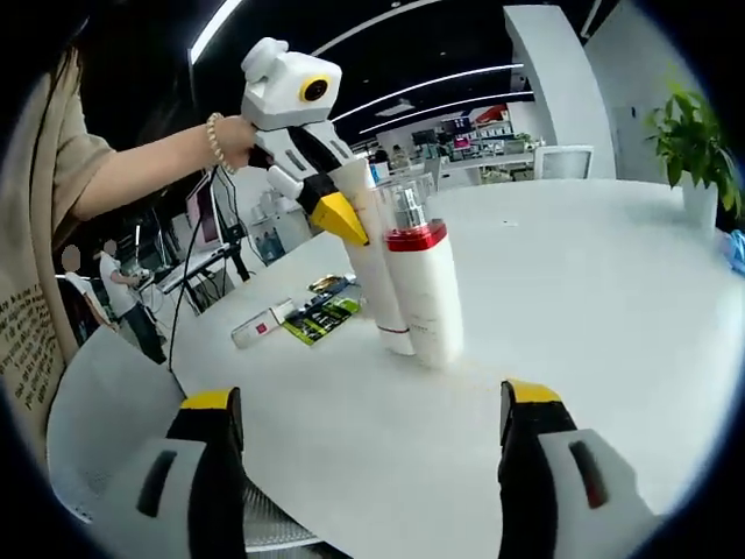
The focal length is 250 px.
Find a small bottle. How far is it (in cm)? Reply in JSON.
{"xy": [420, 262], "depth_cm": 16.0}
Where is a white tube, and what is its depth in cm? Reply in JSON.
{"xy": [353, 179], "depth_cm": 17.8}
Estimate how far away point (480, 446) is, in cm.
12.7
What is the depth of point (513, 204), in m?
0.58
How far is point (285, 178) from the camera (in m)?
0.17
